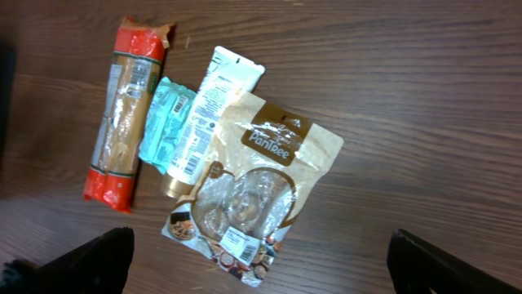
the pasta packet at (x=272, y=151) along-axis offset from fingertips: 226 millimeters
claw alignment to the white barcode label at (x=240, y=244): Left 25 millimeters, down 185 millimeters
the white barcode label at (x=240, y=244) offset from the gripper tips along pointing direction: 184 millimeters
left or right from the gripper to the pasta packet at (x=272, y=151): Right
